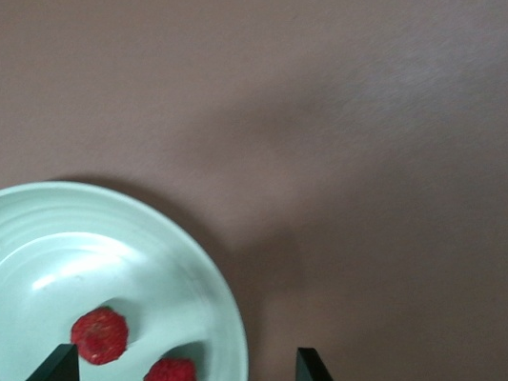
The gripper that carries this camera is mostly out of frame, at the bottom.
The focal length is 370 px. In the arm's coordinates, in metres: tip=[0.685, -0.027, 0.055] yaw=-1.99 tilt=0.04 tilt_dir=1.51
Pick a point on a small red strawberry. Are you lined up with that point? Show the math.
Small red strawberry: pixel (99, 333)
Spot straight below the gripper: (197, 328)
Offset right in the image ≈ -0.052 m
Offset up in the image ≈ 0.003 m
Image right, in the arm's axes = (cos(yaw), sin(yaw)) = (cos(-1.99), sin(-1.99)) = (-0.407, -0.913)
Image up, in the arm's axes = (-sin(yaw), cos(yaw)) = (0.913, -0.407)
Move = offset right × image right + offset up × image up = -0.052 × (-0.407, -0.913) + 0.003 × (0.913, -0.407) = (0.024, 0.046) m
Target = tip + move = (0.685, -0.027) + (0.024, 0.046) = (0.709, 0.019) m
Distance to move = √(0.024² + 0.046²) = 0.052 m
Lined up (within 0.02 m)? 0.052 ≥ 0.02, so no
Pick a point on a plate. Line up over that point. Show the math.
Plate: pixel (0, 282)
Spot straight below the gripper: (197, 328)
Offset right in the image ≈ -0.116 m
Offset up in the image ≈ 0.027 m
Image right, in the arm's axes = (cos(yaw), sin(yaw)) = (cos(-1.99), sin(-1.99)) = (-0.407, -0.913)
Image up, in the arm's axes = (-sin(yaw), cos(yaw)) = (0.913, -0.407)
Move = offset right × image right + offset up × image up = -0.116 × (-0.407, -0.913) + 0.027 × (0.913, -0.407) = (0.072, 0.095) m
Target = tip + move = (0.685, -0.027) + (0.072, 0.095) = (0.757, 0.068) m
Distance to move = √(0.072² + 0.095²) = 0.119 m
Lined up before moving (within 0.02 m)? 0.119 ≥ 0.02, so no
